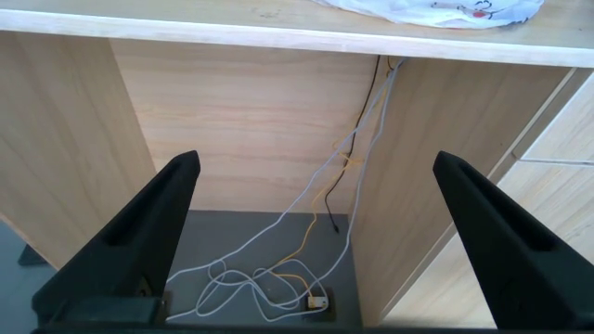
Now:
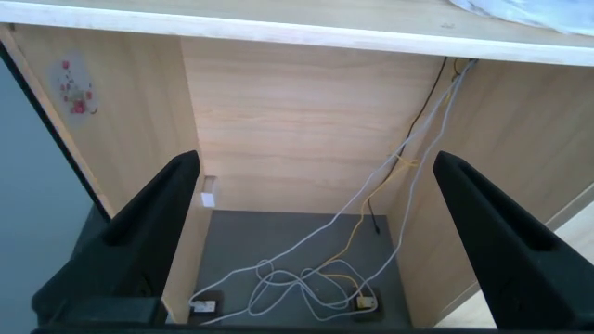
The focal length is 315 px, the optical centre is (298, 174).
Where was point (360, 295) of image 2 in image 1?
[310, 295]
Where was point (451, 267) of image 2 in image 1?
[389, 266]
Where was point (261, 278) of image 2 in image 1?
[212, 278]
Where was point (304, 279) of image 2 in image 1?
[256, 279]
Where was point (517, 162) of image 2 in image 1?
[434, 158]
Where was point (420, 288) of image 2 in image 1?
[368, 287]
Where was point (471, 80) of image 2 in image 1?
[402, 75]
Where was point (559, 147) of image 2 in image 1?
[461, 141]
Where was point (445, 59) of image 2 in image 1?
[380, 56]
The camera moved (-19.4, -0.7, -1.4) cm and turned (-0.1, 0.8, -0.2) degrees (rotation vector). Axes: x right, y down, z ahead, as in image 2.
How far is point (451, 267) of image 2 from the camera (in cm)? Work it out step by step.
Match in image 1: (389, 266)
Lens distortion: small
With the camera's turn undone = (389, 266) rotated by (0.1, -0.8, 0.2) degrees = (384, 265)
Shift in x = 384 - 451 = -67 px
Pixels from centre = 384 - 298 = 86 px
Depth = (focal length * move right - pixels from centre * move ahead) / shift = (315 * (-19.4) - 86 * (-1.4)) / (-67) = (-6111 - (-120.4)) / (-67) = -5990.6 / (-67) = 89.4 cm
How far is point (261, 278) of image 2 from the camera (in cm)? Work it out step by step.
Match in image 1: (212, 278)
Lens distortion: small
With the camera's turn undone = (212, 278) rotated by (0.1, -0.8, 0.2) degrees = (207, 277)
Shift in x = 207 - 261 = -54 px
Pixels from centre = 207 - 298 = -91 px
Depth = (focal length * move right - pixels from centre * move ahead) / shift = (315 * (-19.4) - (-91) * (-1.4)) / (-54) = (-6111 - 127.4) / (-54) = -6238.4 / (-54) = 115.5 cm
